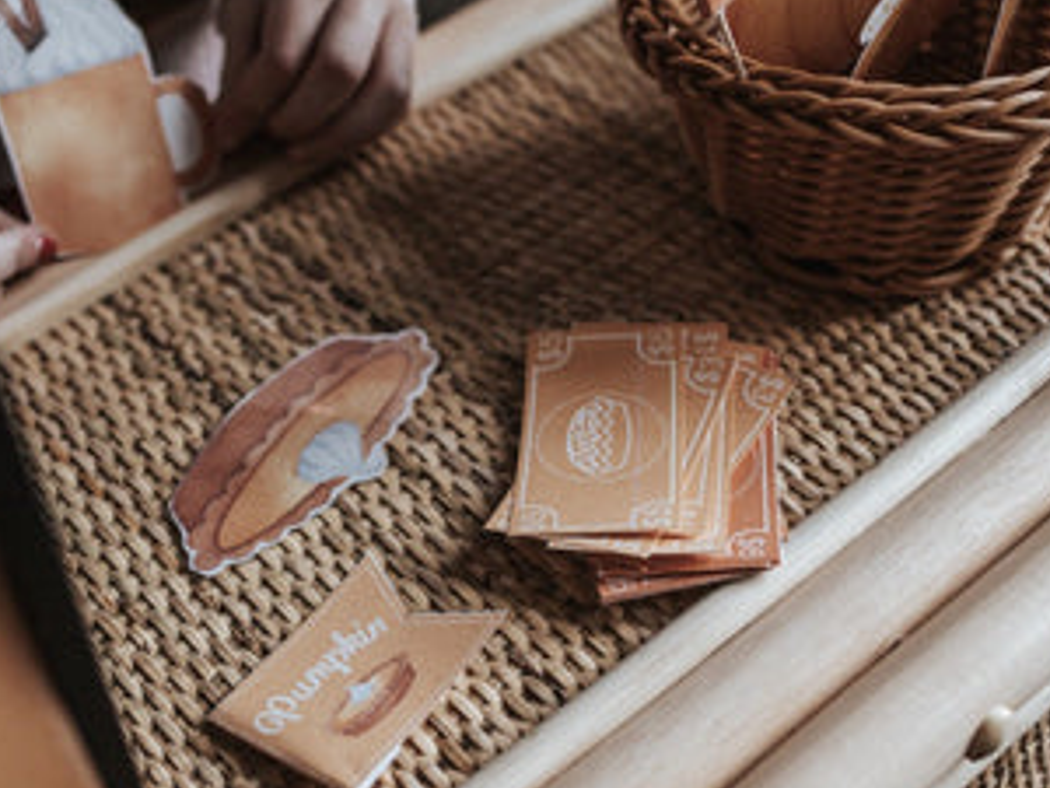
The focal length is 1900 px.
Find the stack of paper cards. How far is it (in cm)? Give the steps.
Position in the image: (649, 457)
Edge pixels: (526, 401), (782, 520)
Size in pixels = √((782 - 526)² + (520 - 401)²) = 282 px
Real size ≈ 10.3 cm
Depth = focal length × real size / size in pixels = 1900 × 10.3 / 282 = 69.4 cm
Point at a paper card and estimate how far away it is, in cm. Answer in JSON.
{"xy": [85, 110], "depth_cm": 79.9}
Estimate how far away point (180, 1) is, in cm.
103.7
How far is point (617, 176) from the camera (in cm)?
82.6
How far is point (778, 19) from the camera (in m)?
0.74
